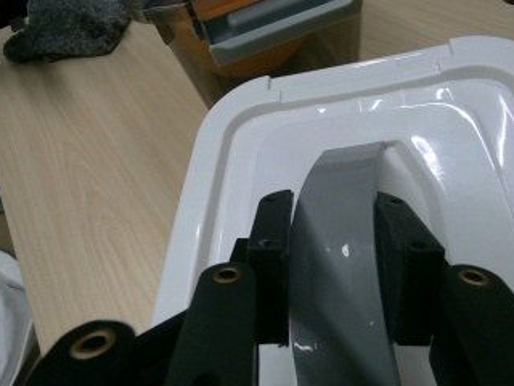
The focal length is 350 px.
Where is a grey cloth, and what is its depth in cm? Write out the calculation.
Position in the image: (74, 28)
Opposite edges: (21, 31), (122, 31)
Size in pixels = 122 − 21 = 101 px
True size ≈ 12.5 cm
Depth = focal length × true size ÷ size in pixels = 350 × 12.5 ÷ 101 = 43.3 cm
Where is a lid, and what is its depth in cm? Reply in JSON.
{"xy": [500, 166], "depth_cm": 12.6}
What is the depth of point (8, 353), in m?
0.311
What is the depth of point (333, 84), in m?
0.181
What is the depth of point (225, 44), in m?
0.188
